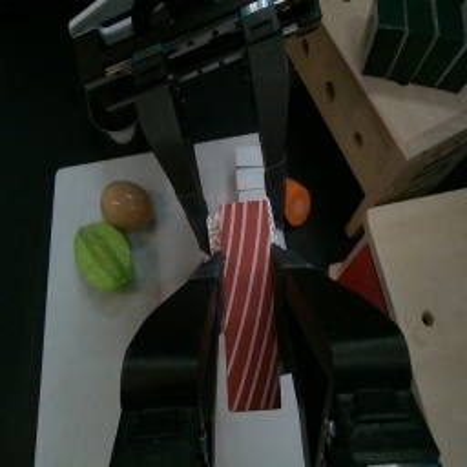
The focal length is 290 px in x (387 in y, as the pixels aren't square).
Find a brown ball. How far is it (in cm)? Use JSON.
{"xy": [124, 205], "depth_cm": 31.5}
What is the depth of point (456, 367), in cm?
18.8
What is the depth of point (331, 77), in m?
0.278
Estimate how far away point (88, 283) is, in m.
0.316
